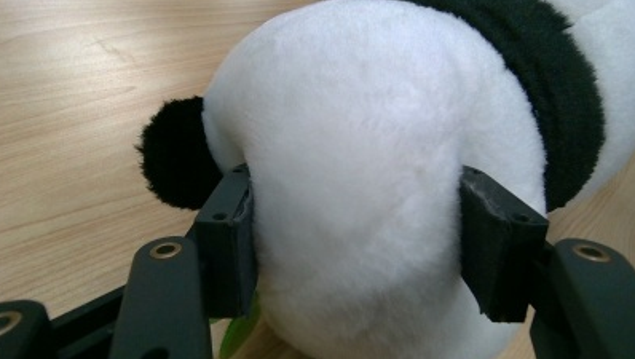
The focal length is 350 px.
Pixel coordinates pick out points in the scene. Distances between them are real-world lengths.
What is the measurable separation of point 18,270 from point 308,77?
12.9 centimetres

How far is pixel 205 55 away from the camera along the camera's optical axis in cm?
24.3

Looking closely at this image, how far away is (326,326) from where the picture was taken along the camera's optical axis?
96 mm

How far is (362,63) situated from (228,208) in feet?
0.175

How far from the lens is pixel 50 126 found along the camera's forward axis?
0.559 ft

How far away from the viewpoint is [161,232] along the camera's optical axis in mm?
153

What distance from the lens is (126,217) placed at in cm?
15.2

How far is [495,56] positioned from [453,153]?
48 mm

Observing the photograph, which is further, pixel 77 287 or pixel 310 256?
pixel 77 287

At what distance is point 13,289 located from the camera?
124 mm

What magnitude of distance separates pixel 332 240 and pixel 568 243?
0.050m

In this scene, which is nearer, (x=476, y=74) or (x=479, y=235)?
(x=479, y=235)

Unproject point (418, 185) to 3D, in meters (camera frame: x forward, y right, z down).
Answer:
(0.086, 0.025, 0.002)

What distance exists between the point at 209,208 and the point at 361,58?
0.187 feet

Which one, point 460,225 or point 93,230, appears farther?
point 93,230

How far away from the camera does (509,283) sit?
0.069m

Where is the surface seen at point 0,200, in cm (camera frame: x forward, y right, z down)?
(14.2, -13.1, 0.9)

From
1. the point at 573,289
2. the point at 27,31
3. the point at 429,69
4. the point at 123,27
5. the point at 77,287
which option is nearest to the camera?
the point at 573,289

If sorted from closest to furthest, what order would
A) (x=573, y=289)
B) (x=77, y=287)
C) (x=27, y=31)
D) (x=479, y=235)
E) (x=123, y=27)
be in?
(x=573, y=289) → (x=479, y=235) → (x=77, y=287) → (x=27, y=31) → (x=123, y=27)

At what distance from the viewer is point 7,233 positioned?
134 mm

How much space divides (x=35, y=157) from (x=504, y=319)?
0.194m

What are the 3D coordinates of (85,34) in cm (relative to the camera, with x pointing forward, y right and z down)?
(22.1, -14.9, -9.3)

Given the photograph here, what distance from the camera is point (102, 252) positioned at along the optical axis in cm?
14.0
